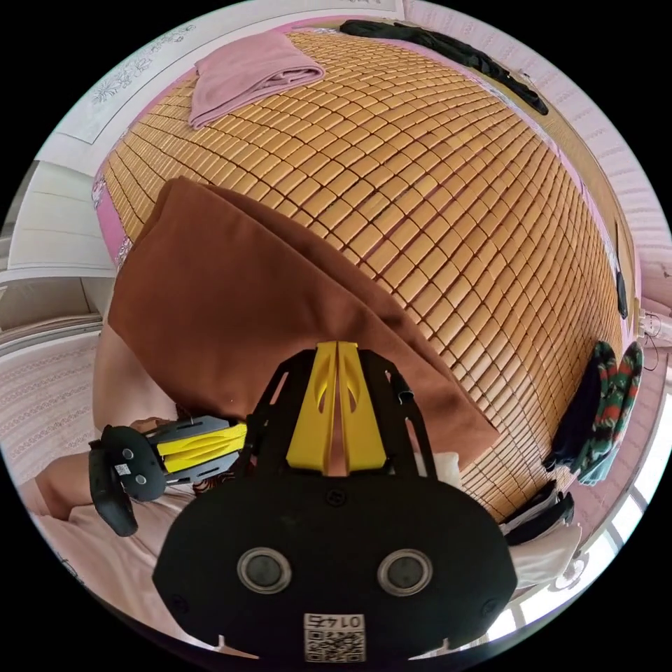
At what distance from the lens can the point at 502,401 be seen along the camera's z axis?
20.8 cm

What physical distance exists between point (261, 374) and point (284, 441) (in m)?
0.129

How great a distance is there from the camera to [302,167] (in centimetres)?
17.2

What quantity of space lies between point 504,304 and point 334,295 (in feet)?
0.728

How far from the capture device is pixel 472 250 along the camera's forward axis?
0.618 feet

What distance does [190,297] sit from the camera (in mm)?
166

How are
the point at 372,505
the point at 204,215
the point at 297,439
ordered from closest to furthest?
the point at 372,505 < the point at 297,439 < the point at 204,215

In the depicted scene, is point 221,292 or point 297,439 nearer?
point 297,439

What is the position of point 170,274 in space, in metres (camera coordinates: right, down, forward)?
(-0.182, -0.074, 0.160)

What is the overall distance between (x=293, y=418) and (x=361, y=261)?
0.171m

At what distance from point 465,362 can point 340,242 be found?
0.655 feet

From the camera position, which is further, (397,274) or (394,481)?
(397,274)

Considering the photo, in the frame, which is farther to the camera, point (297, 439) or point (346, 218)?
point (346, 218)

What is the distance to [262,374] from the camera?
0.180 meters

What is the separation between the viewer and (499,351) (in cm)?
20.4

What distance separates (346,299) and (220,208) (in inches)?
6.35

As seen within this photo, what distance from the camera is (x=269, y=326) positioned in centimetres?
17.4

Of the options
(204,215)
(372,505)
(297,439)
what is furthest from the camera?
(204,215)

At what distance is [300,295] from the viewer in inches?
6.66

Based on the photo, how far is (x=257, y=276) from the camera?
0.542ft

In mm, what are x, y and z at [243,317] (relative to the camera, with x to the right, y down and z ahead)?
(-88, -23, 172)

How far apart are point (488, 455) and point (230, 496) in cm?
36.1

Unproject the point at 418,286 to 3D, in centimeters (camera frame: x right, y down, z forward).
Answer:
(8.9, -6.0, 19.6)
